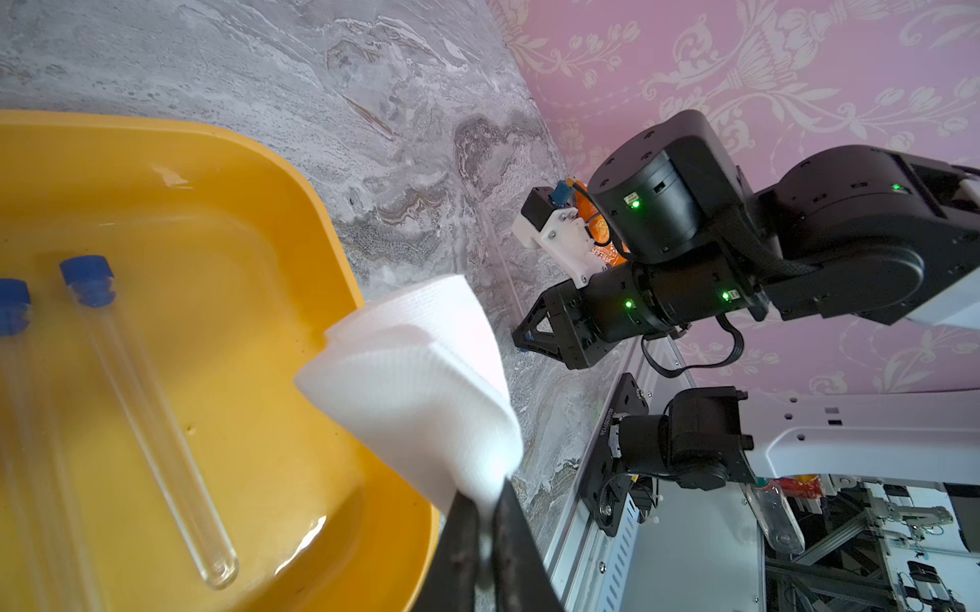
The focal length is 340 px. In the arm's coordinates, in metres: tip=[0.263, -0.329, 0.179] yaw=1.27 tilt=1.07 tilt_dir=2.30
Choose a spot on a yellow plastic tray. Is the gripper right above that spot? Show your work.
Yellow plastic tray: at (287, 169)
Going straight down, the gripper lands at: (302, 471)
Offset right in the image: about -0.052 m
Offset up in the image: about 0.140 m
Image right, in the arm's axes = (cos(yaw), sin(yaw)) = (cos(1.27), sin(1.27)) = (0.296, 0.955)
Image up, in the arm's axes = (-sin(yaw), cos(yaw)) = (-0.955, 0.296)
Move = offset right * image right + offset up * image up = -0.052 * (0.296, 0.955) + 0.140 * (-0.955, 0.296) = (-0.149, -0.008) m
New position = tip + move = (0.263, -0.329) + (-0.149, -0.008) = (0.114, -0.337) m
Distance to move = sqrt((-0.149)^2 + (-0.008)^2) = 0.149 m
Lined up (within 0.02 m)? 0.149 >= 0.02, so no
